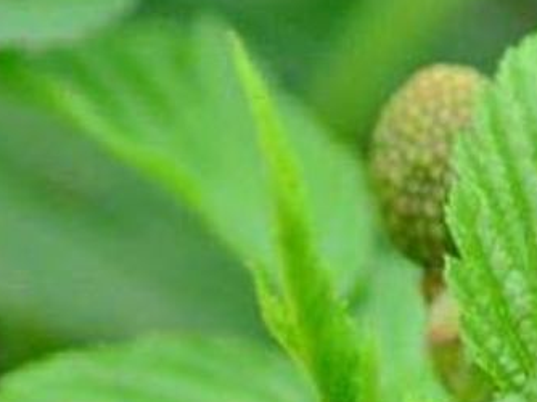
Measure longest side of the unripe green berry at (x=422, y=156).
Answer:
1.4 centimetres.
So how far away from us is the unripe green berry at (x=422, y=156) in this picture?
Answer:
34.7 centimetres.
